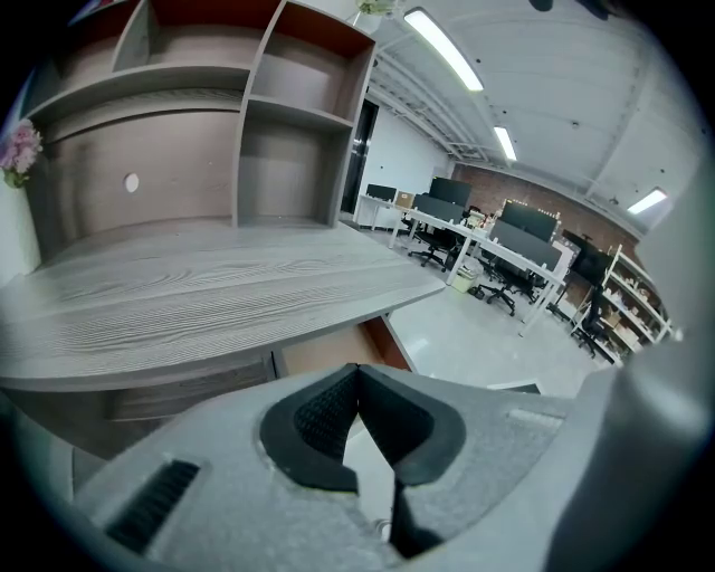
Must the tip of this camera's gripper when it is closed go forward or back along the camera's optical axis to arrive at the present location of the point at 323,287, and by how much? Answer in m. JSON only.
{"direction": "forward", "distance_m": 0.086}

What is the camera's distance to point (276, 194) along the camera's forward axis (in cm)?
42.6

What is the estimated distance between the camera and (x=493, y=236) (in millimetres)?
1596

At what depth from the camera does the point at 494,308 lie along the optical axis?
6.170 ft

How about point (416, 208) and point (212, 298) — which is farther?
point (416, 208)

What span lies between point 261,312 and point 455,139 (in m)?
5.360

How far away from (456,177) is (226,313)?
620.9cm

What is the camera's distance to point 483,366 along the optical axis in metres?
1.027

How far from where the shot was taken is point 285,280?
191mm

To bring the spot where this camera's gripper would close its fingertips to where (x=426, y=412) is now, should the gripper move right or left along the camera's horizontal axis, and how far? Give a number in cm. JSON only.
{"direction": "right", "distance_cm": 2.0}

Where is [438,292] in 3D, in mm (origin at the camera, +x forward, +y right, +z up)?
(274, 138, -18)

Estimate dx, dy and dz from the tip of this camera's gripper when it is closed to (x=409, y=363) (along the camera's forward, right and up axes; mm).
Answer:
(150, 78, -84)

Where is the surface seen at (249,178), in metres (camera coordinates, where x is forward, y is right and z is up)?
(0.360, -0.288, 0.276)

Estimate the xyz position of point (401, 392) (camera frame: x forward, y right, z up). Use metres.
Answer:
(0.071, 0.021, -0.053)

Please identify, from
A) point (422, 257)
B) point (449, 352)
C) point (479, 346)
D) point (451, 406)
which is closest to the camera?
point (451, 406)

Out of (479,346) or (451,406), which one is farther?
(479,346)

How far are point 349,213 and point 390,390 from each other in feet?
12.381

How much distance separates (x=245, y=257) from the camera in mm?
216

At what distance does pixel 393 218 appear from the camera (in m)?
3.925

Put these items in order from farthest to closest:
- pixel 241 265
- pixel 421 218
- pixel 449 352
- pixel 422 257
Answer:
1. pixel 422 257
2. pixel 421 218
3. pixel 449 352
4. pixel 241 265

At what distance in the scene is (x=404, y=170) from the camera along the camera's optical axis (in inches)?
141.07

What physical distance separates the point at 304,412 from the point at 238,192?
20.23 inches

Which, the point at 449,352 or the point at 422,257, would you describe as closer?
the point at 449,352

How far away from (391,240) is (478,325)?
199.3 centimetres

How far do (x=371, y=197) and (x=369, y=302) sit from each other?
3.363 metres

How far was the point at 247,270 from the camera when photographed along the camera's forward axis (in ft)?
0.622

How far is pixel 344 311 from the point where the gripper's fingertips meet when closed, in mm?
67
